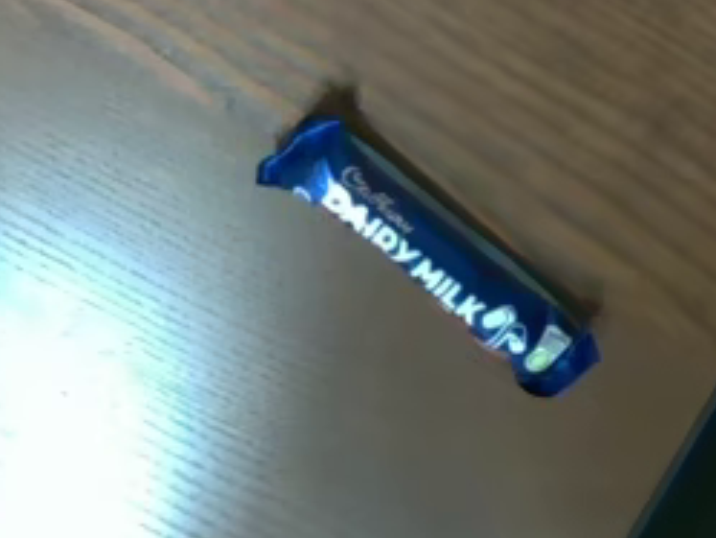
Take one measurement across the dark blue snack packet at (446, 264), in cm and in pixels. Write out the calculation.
Real span ~ 14.0 cm
Edges: (289, 142), (581, 370)
Apparent span = sqrt((581 - 289)**2 + (370 - 142)**2) = 370 px
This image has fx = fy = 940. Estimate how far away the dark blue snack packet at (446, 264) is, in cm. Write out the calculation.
Distance = focal length * real span / apparent span = 940 * 14.0 / 370 = 35.6 cm
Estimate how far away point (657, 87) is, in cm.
36.5
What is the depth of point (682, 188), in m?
0.370
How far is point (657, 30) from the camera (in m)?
0.362
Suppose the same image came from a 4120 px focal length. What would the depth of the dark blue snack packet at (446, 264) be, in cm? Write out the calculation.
Distance = focal length * real span / apparent span = 4120 * 14.0 / 370 = 155.9 cm
